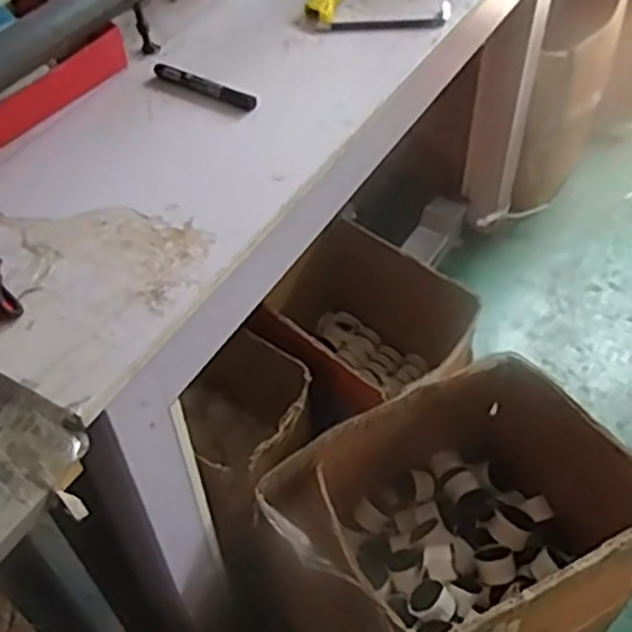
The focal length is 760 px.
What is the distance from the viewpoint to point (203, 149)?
824mm

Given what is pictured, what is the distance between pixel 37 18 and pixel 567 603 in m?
0.89

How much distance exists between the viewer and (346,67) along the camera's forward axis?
0.92 meters

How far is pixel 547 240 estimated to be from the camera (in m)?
1.79

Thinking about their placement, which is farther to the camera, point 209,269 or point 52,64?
point 52,64

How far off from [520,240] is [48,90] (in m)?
1.24

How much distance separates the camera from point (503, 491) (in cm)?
119.6

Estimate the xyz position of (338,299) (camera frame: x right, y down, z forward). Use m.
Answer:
(0.042, -0.032, 1.546)

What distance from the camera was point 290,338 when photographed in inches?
46.35

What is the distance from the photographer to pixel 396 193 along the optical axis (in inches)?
68.45

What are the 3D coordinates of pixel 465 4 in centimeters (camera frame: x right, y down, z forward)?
(19.0, -40.2, 101.4)

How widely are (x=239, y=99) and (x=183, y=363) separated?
0.33m

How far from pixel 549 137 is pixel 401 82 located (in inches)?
40.54

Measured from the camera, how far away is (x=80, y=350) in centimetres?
62.1

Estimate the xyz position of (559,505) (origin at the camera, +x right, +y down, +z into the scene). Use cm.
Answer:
(35.7, 28.3, 114.6)

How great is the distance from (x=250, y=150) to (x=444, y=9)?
36.7 centimetres

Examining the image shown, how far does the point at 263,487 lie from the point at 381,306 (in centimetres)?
65.4

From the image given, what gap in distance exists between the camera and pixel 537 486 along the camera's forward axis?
1172 millimetres

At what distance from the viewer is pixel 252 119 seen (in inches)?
34.08
